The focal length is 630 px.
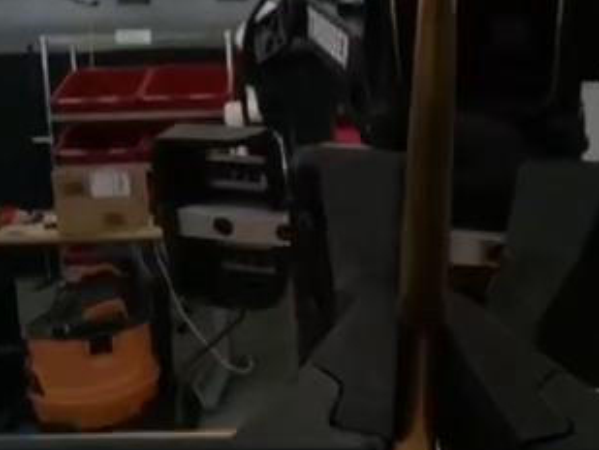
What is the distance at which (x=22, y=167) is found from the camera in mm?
4250

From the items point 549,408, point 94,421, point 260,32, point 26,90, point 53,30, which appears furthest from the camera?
point 53,30

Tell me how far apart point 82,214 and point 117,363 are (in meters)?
0.593

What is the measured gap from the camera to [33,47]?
172.71 inches

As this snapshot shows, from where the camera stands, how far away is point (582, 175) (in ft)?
0.461

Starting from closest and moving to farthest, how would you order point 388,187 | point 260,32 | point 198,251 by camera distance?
1. point 388,187
2. point 198,251
3. point 260,32

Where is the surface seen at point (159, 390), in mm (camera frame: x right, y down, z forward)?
(-555, 670, 2618)

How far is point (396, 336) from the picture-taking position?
8.4 centimetres

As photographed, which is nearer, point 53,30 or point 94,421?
point 94,421

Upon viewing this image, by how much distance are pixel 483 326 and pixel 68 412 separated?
2555 millimetres

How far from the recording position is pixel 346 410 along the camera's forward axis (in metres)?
0.064

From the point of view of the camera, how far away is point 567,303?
0.425ft

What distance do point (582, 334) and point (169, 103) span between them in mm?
3563

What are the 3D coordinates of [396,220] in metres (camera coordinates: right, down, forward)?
(0.022, -0.001, 0.141)

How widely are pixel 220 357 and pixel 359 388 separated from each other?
3.051m

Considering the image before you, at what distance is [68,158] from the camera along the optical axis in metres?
3.594

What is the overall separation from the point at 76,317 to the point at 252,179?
7.968 feet

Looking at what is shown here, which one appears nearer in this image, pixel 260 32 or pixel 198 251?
pixel 198 251

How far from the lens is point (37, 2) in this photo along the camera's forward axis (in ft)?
15.956

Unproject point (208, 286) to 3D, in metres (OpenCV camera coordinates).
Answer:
(-0.028, 0.019, 0.200)

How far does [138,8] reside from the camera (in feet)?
16.205

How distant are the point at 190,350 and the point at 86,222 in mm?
871

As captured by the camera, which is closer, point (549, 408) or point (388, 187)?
point (549, 408)
